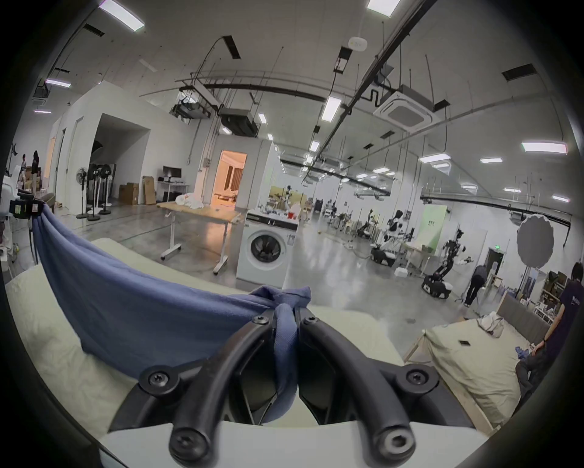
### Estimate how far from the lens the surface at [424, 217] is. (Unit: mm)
About 4314 millimeters

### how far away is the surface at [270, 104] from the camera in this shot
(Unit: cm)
About 629.5 centimeters

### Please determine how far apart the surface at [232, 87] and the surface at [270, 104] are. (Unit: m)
About 3.735 meters

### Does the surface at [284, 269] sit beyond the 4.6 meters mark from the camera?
No

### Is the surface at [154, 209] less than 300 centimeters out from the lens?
No

